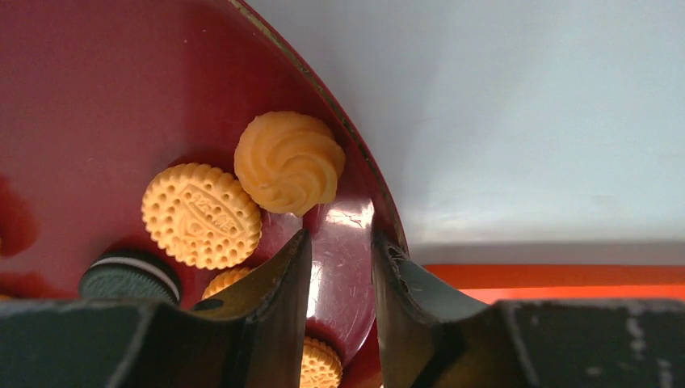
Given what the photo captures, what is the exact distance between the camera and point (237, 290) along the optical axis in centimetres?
8.2

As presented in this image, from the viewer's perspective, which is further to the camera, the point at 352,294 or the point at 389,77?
the point at 352,294

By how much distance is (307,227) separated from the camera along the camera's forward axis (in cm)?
14.1

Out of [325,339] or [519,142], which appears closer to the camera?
[519,142]

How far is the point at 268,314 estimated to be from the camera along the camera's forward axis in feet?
0.21

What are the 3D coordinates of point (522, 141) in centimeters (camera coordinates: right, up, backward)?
(6.7, 2.0, -12.9)

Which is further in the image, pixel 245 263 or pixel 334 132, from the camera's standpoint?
pixel 245 263

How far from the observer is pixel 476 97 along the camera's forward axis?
122 mm

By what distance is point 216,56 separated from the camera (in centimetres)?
11.3

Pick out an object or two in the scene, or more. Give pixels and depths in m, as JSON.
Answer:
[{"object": "plate", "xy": [122, 97], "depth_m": 0.121}, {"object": "round cookie", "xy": [201, 214], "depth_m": 0.130}, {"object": "dark cookie", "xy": [129, 276], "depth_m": 0.145}, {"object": "swirl cookie", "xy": [289, 161], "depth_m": 0.112}]

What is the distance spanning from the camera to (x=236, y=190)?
0.418ft

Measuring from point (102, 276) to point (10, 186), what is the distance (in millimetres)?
51

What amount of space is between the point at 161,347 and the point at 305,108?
97mm

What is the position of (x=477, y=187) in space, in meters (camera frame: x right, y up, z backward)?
(0.054, 0.003, -0.141)

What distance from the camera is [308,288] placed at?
0.13 metres

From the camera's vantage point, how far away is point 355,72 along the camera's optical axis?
0.12 metres

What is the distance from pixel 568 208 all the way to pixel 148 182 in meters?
0.17
